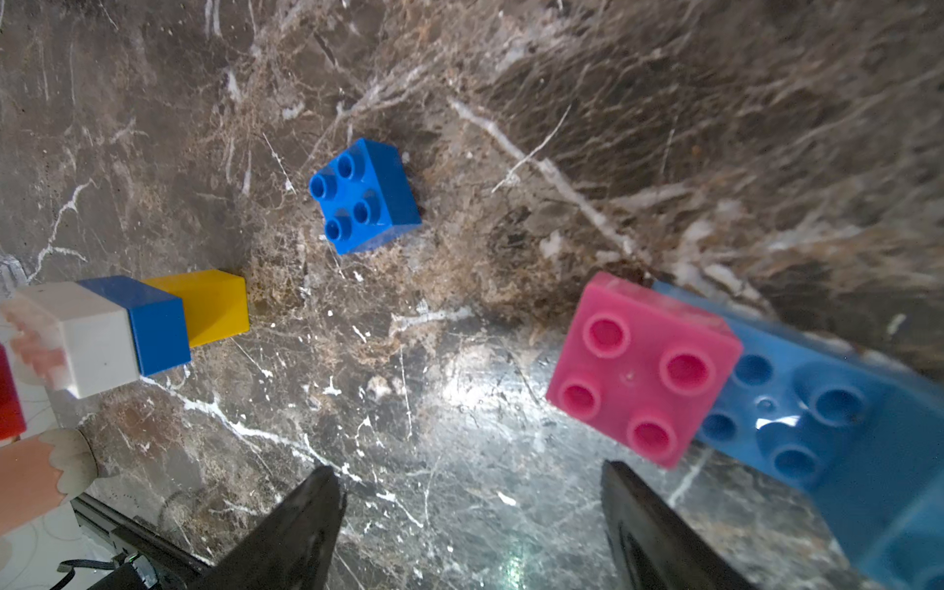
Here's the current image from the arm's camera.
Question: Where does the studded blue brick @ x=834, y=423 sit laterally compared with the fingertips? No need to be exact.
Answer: 3 inches to the right

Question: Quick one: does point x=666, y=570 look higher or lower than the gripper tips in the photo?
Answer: lower

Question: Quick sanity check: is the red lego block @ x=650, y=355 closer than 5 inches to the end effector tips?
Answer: yep

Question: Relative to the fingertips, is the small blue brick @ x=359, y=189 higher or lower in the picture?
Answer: higher

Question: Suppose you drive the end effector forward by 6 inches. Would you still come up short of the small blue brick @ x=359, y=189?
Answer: nope

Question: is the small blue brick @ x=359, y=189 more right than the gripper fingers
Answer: nope

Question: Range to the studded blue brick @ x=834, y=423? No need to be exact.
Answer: approximately 3 inches

